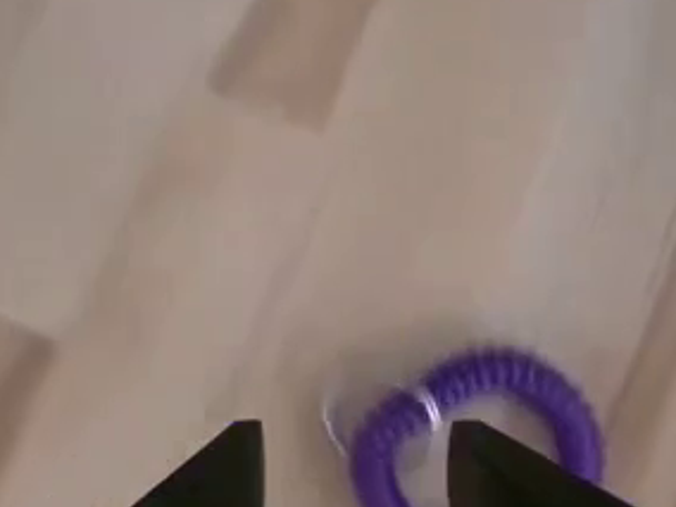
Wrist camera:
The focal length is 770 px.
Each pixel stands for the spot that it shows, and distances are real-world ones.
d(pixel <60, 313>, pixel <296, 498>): 7 centimetres
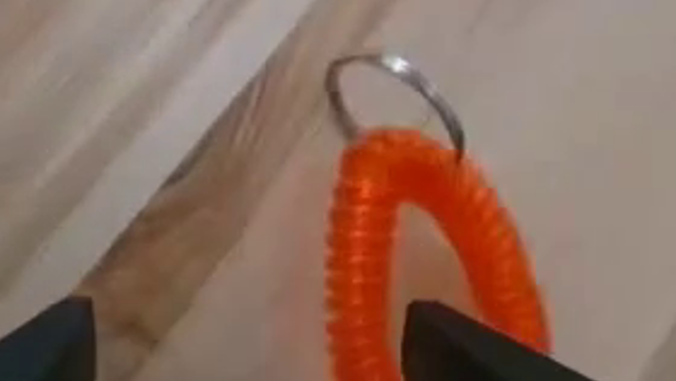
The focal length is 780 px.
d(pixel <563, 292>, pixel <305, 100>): 6 centimetres
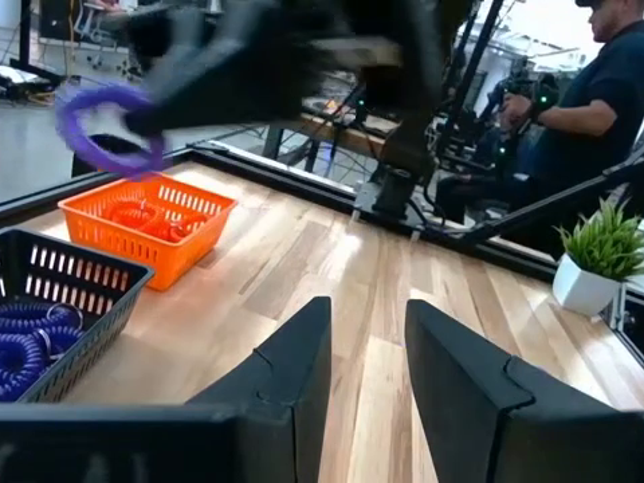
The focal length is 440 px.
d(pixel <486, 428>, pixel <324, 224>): 62 centimetres
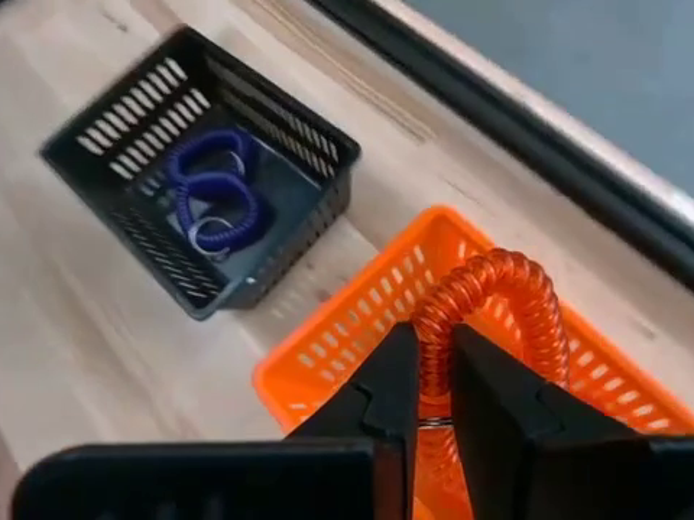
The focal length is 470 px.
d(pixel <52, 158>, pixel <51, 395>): 13 centimetres
